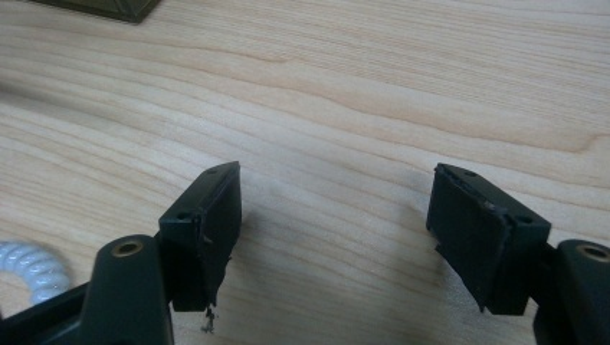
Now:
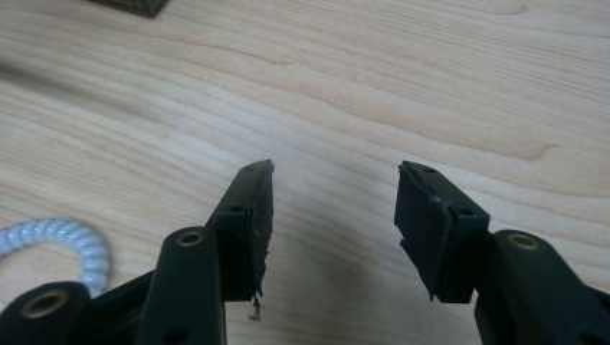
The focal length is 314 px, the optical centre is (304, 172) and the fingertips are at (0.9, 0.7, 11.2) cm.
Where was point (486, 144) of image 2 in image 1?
[520, 137]
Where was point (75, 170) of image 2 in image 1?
[41, 186]
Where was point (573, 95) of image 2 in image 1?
out of view
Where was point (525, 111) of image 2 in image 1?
[561, 98]
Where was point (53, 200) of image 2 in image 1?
[13, 221]
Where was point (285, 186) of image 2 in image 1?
[282, 193]
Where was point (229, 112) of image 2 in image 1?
[219, 115]
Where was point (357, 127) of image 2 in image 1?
[365, 124]
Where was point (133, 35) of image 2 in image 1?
[116, 41]
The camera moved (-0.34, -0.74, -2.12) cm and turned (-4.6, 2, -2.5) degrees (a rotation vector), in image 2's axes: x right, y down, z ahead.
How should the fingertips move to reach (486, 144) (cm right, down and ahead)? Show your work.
In image 1: (520, 137)
Lens distortion: small
Without the rotation = (520, 137) rotated by (4.6, -2, 2.5) degrees = (508, 121)
Disparity in y = 121 - 144 = -23 px
Pixels from centre = 121 - 172 = -51 px
Depth = (focal length * move down - pixels from centre * move ahead) / disparity = (314 * (-0.74) - (-51) * (-2.12)) / (-23) = (-232.36 - 108.12) / (-23) = -340.48 / (-23) = 14.8 cm
Right of the camera = (x - centre x) * depth / focal length = (486 - 304) * 14.8 / 314 = 8.6 cm
Down from the camera = (y - centre y) * depth / focal length = (144 - 172) * 14.8 / 314 = -1.3 cm
From the fingertips = (right, down, depth) - fingertips = (8.6, -1.3, 14.8) - (0.9, 0.7, 11.2) = (7.7, -2.0, 3.6) cm
If I closed now, would that point be between the fingertips? no
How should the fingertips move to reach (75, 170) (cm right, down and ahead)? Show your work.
In image 1: (41, 186)
Lens distortion: small
Without the rotation = (41, 186) rotated by (4.6, -2, 2.5) degrees = (22, 149)
Disparity in x = 22 - 75 = -53 px
Pixels from centre = 22 - 304 = -282 px
Depth = (focal length * move right - pixels from centre * move ahead) / disparity = (314 * (-0.34) - (-282) * (-2.12)) / (-53) = (-106.76 - 597.84) / (-53) = -704.6 / (-53) = 13.3 cm
Right of the camera = (x - centre x) * depth / focal length = (75 - 304) * 13.3 / 314 = -9.7 cm
Down from the camera = (y - centre y) * depth / focal length = (170 - 172) * 13.3 / 314 = -0.1 cm
From the fingertips = (right, down, depth) - fingertips = (-9.7, -0.1, 13.3) - (0.9, 0.7, 11.2) = (-10.6, -0.8, 2.1) cm
If I closed now, would that point be between the fingertips? no
